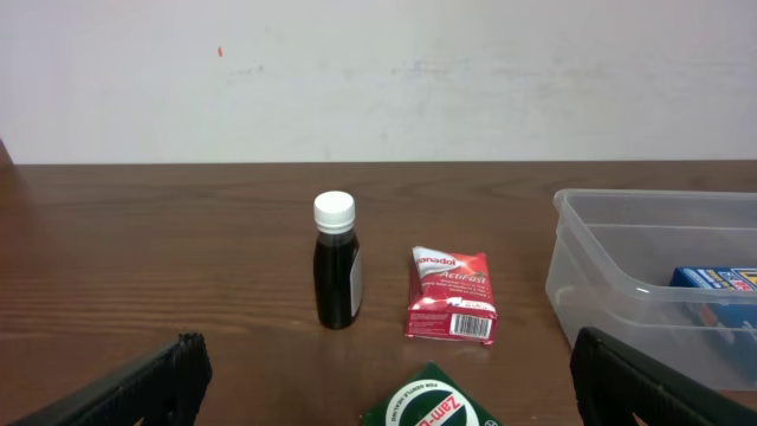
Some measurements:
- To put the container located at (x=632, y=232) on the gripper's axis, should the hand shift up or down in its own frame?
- Down.
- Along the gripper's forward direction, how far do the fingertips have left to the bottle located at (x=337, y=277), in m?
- 0.171 m.
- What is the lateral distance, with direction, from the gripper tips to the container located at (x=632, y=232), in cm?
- Right by 20.3 cm.
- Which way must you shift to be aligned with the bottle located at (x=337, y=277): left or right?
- Left.
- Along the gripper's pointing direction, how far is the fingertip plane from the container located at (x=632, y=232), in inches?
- 7.9 in.
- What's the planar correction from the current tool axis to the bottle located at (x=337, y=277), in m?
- Left by 0.033 m; down by 0.100 m.
